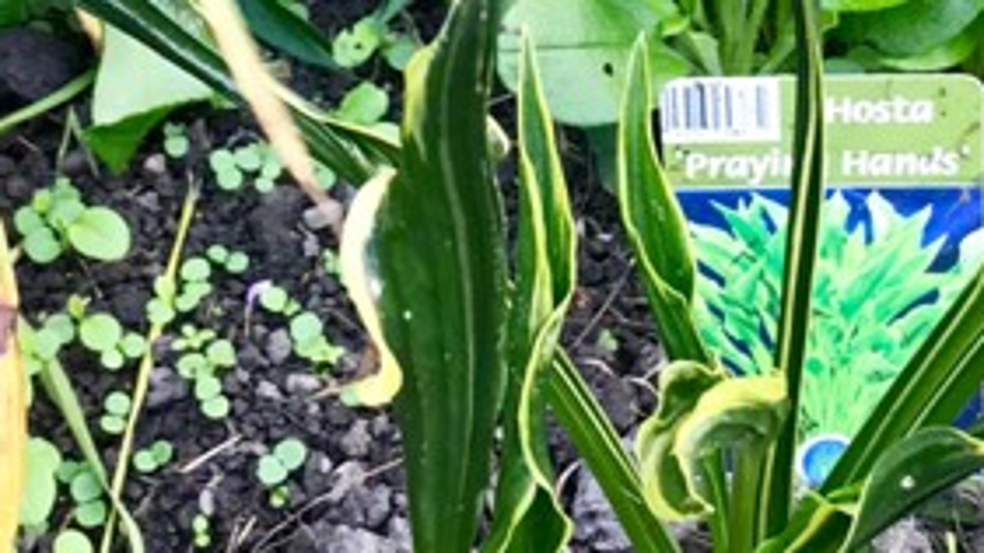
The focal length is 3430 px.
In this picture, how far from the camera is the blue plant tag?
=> About 32.0 inches
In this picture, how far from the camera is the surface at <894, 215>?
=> About 32.0 inches
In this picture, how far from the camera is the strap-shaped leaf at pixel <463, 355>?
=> About 25.1 inches
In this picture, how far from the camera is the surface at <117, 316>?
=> About 35.1 inches
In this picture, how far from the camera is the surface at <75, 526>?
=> About 33.6 inches
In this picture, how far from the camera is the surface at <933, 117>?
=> About 31.9 inches
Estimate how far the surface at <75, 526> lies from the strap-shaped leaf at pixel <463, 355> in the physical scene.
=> About 9.7 inches
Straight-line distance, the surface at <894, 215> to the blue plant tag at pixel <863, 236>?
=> About 0.4 inches
